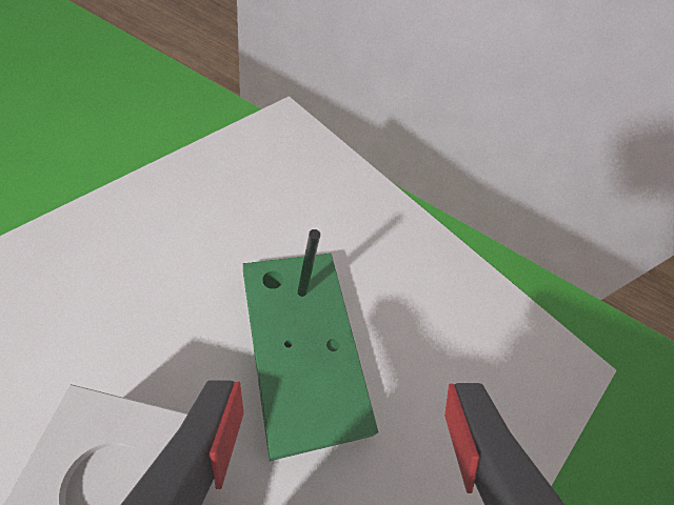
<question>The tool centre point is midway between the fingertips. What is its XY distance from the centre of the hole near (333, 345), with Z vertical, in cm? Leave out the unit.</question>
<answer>5</answer>
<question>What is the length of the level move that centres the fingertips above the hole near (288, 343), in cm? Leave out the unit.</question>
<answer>5</answer>
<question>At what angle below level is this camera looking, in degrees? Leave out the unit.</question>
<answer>57</answer>
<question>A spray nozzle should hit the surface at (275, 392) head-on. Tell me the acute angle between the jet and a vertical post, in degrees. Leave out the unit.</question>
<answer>0</answer>
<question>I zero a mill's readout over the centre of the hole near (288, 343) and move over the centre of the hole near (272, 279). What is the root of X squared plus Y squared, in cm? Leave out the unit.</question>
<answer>4</answer>
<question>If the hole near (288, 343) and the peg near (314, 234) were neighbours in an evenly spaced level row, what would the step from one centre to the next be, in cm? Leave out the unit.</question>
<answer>3</answer>
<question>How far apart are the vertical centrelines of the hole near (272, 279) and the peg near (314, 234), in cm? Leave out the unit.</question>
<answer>2</answer>
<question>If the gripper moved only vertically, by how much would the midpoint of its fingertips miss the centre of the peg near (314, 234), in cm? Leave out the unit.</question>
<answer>8</answer>
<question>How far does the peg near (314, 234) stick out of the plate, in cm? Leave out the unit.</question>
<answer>6</answer>
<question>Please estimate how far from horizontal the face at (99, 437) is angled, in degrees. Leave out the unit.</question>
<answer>0</answer>
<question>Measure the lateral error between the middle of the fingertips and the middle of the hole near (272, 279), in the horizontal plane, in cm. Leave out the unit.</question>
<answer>9</answer>
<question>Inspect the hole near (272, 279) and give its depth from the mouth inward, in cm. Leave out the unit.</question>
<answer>1</answer>
